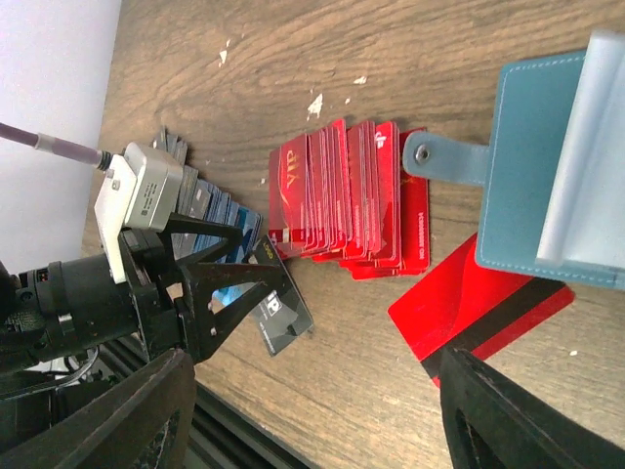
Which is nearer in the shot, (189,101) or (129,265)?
(129,265)

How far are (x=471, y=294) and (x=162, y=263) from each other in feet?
0.61

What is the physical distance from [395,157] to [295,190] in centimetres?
8.6

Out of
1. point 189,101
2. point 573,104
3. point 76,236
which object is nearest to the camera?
point 573,104

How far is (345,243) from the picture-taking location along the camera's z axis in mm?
249

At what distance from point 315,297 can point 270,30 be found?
0.808 feet

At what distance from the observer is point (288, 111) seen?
0.32 metres

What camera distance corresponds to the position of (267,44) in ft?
1.14

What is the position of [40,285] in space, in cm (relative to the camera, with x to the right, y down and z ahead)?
(-15.5, 2.9, 21.6)

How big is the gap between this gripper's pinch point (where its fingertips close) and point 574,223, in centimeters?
13.3

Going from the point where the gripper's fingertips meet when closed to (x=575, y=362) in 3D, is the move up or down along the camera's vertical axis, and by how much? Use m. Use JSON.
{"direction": "down", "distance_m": 0.023}

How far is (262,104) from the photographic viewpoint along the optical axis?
343 mm

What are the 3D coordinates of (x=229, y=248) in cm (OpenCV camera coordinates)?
(-6.9, 1.2, 32.5)

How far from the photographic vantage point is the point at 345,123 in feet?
0.86

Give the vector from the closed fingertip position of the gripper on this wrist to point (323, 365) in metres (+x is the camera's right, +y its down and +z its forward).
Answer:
(0.008, 0.057, 0.170)

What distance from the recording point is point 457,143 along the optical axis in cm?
19.7

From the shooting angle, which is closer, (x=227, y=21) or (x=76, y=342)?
(x=76, y=342)

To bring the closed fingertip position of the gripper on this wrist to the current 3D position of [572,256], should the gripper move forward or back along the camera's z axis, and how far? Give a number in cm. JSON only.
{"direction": "forward", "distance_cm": 6.5}

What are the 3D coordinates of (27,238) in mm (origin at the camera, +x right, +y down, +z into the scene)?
(-472, 7, 629)

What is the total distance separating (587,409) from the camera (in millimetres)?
165

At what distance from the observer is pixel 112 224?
8.60 inches

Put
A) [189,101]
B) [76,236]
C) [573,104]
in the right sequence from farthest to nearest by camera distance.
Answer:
1. [76,236]
2. [189,101]
3. [573,104]

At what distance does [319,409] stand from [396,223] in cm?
14.1

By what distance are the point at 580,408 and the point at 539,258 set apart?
71 millimetres

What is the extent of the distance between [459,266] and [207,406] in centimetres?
26.8

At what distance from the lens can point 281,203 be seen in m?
0.30

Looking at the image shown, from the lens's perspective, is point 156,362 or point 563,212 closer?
point 156,362
